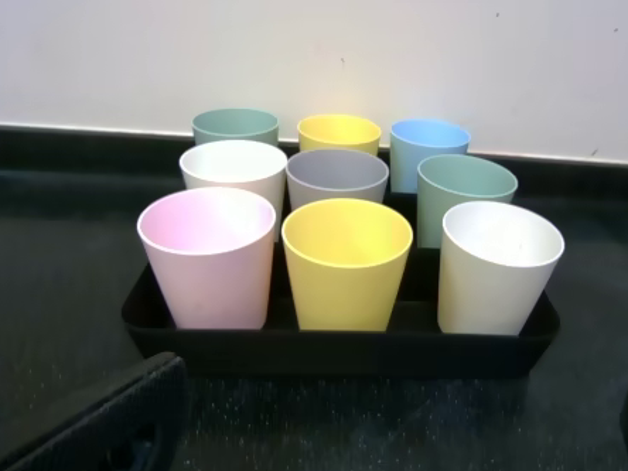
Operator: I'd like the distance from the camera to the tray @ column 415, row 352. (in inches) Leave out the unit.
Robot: 10.7
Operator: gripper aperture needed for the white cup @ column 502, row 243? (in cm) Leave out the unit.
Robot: 6.2
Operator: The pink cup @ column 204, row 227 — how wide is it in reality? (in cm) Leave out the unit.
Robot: 6.5
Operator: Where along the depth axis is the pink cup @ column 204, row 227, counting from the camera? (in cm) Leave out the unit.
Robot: 28.8
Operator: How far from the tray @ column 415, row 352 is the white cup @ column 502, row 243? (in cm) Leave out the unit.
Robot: 9.4
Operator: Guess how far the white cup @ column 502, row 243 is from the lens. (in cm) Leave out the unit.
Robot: 30.4
